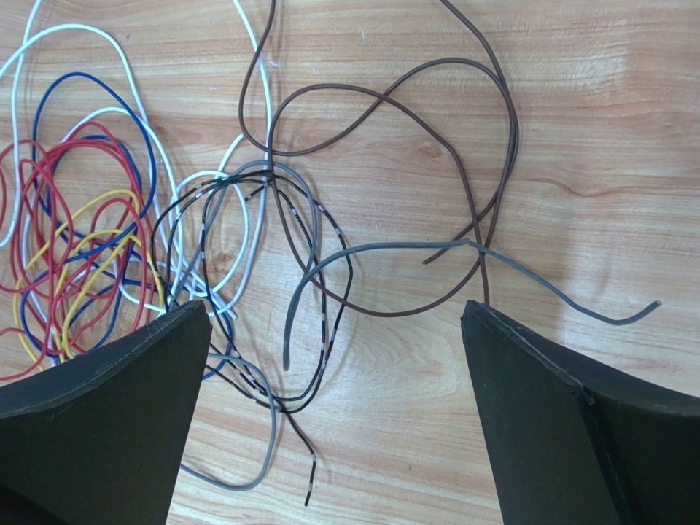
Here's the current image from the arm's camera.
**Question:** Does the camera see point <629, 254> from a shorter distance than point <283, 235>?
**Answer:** Yes.

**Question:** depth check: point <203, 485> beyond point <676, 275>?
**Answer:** Yes.

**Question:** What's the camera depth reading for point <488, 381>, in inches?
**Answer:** 4.9 inches.

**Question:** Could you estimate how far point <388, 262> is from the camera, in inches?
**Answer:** 7.9 inches.

